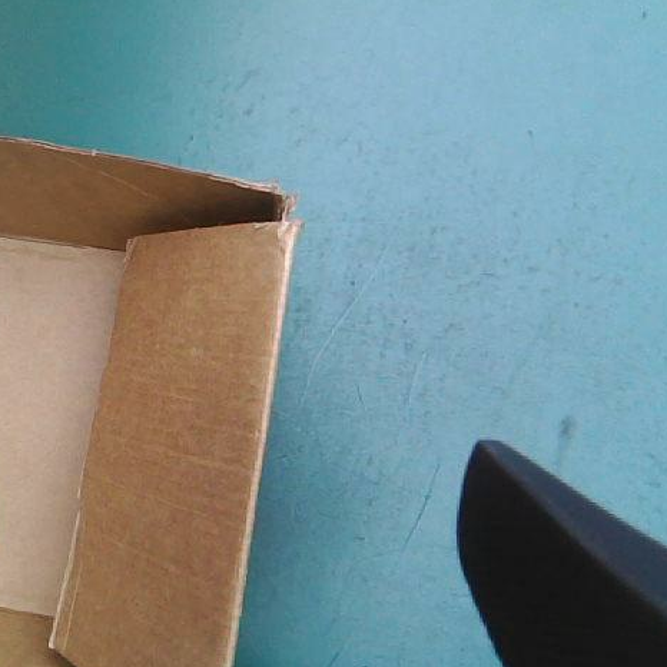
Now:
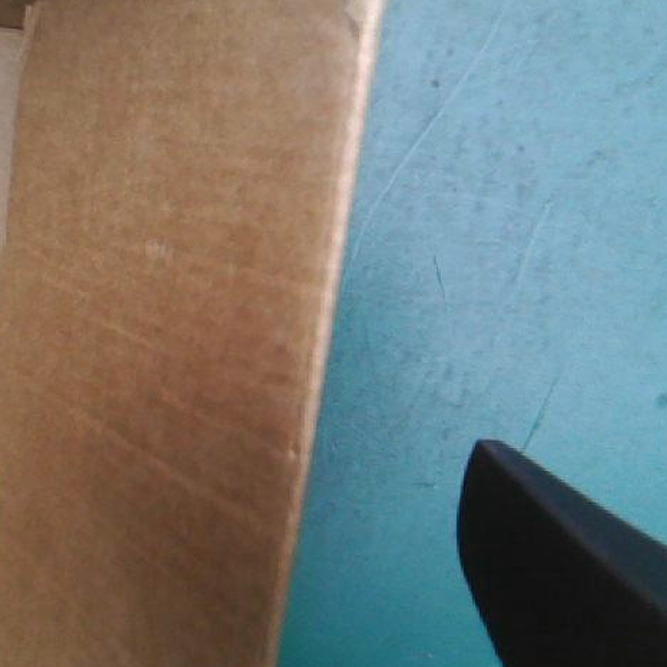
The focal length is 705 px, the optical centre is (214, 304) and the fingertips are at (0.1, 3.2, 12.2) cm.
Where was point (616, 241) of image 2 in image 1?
[467, 377]
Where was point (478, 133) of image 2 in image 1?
[379, 312]
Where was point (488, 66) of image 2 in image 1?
[382, 274]
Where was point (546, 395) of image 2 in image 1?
[432, 476]
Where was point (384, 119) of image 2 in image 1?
[323, 302]
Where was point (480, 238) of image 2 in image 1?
[384, 374]
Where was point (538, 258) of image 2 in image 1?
[420, 387]
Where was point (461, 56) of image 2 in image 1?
[366, 268]
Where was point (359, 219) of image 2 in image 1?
[310, 362]
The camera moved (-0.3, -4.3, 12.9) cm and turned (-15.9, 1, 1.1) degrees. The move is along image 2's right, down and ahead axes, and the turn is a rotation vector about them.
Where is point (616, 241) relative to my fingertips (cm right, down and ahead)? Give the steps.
Same point in image 1: (467, 377)
Lens distortion: small
Without the rotation = (467, 377) rotated by (15.9, -1, -1.1) degrees = (455, 175)
Disparity in x = 455 − 616 = -161 px
Pixels from centre = 455 − 214 = 241 px
Depth = (focal length × move right − pixels from centre × move ahead) / disparity = (705 × (-0.3) − 241 × 12.9) / (-161) = (-211.5 − 3108.9) / (-161) = -3320.4 / (-161) = 20.6 cm
Right of the camera ≈ 11.6 cm
Down from the camera ≈ -1.8 cm
Offset = (right, down, depth) − fingertips = (11.6, -1.8, 20.6) − (0.1, 3.2, 12.2) = (11.5, -5.0, 8.4) cm
Between the fingers? no
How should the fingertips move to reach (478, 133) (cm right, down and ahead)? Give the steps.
Same point in image 1: (379, 312)
Lens distortion: small
Without the rotation = (379, 312) rotated by (15.9, -1, -1.1) degrees = (370, 109)
Disparity in x = 370 − 478 = -108 px
Pixels from centre = 370 − 214 = 156 px
Depth = (focal length × move right − pixels from centre × move ahead) / disparity = (705 × (-0.3) − 156 × 12.9) / (-108) = (-211.5 − 2012.4) / (-108) = -2223.9 / (-108) = 20.6 cm
Right of the camera = (x − centre x) × depth / focal length = (478 − 214) × 20.6 / 705 = 7.7 cm
Down from the camera = (y − centre y) × depth / focal length = (133 − 304) × 20.6 / 705 = -5.0 cm
Offset = (right, down, depth) − fingertips = (7.7, -5.0, 20.6) − (0.1, 3.2, 12.2) = (7.6, -8.2, 8.4) cm
Between the fingers? no
